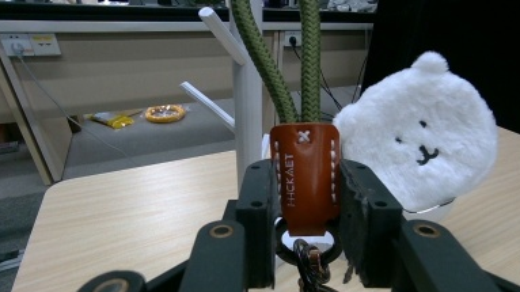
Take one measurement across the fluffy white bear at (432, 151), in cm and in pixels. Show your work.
Actual size ≈ 12.6 cm
Opposite edges: (378, 82), (464, 192)
Size in the image = √((464 − 378)² + (192 − 82)²) = 140 px
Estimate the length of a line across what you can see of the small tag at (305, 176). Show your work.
Actual size ≈ 3.7 cm
Opposite edges: (305, 124), (305, 235)
Size in the image = 235 − 124 = 111 px
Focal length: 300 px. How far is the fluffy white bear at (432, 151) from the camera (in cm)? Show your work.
Depth = focal length × actual size / size in the image = 300 × 12.6 / 140 = 27.0 cm
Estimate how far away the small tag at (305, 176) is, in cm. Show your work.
Depth = focal length × actual size / size in the image = 300 × 3.7 / 111 = 10.0 cm
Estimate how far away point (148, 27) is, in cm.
121.4
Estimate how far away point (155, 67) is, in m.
1.357
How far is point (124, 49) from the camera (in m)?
1.268
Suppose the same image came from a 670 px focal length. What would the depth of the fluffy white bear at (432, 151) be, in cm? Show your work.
Depth = focal length × actual size / size in the image = 670 × 12.6 / 140 = 60.3 cm
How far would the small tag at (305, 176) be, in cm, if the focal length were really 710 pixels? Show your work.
Depth = focal length × actual size / size in the image = 710 × 3.7 / 111 = 23.7 cm
